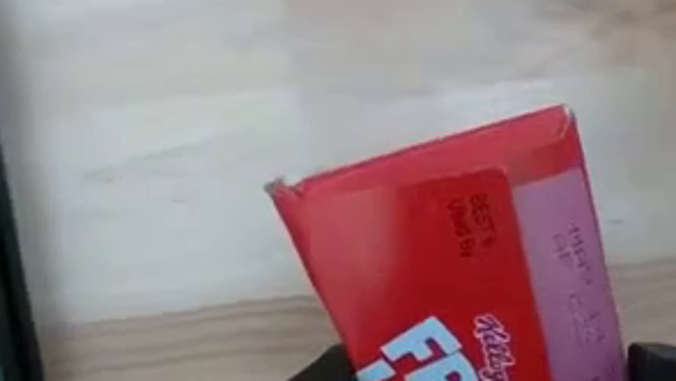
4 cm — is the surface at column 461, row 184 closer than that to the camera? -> No
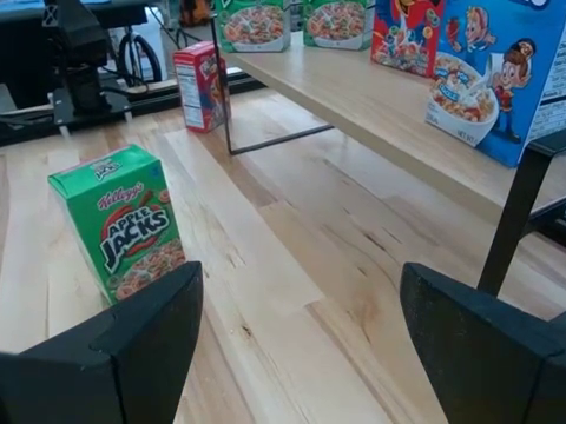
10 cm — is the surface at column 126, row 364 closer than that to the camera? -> Yes
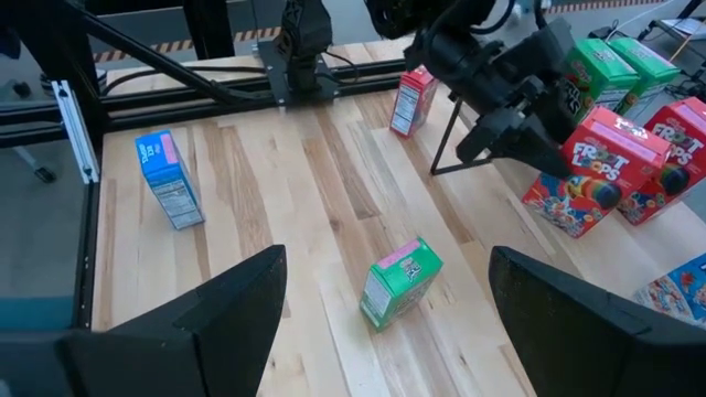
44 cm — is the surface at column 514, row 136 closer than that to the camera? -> Yes
